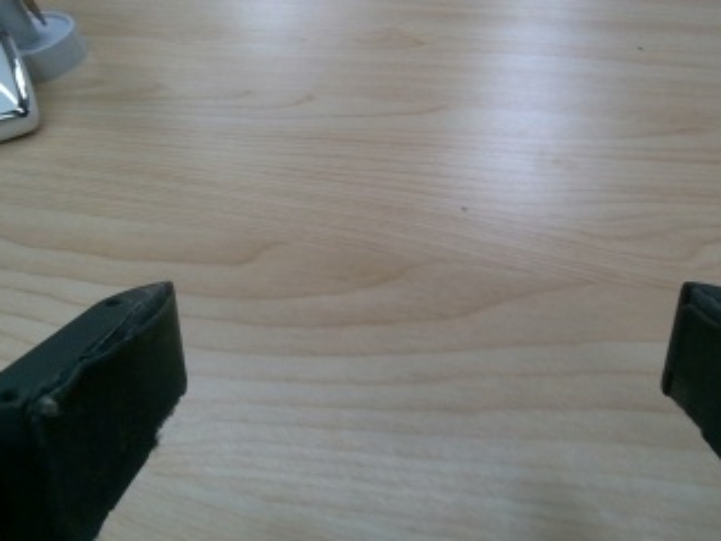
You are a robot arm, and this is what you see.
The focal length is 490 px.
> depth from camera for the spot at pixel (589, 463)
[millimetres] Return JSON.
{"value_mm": 123}
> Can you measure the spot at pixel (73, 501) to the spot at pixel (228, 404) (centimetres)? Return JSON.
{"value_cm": 8.1}
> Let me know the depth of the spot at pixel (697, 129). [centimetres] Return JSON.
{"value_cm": 20.5}
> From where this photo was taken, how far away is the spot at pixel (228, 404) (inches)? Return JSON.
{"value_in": 5.6}
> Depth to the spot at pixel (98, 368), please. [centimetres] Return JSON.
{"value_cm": 6.6}
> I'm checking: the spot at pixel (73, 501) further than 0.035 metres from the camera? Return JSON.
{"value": true}
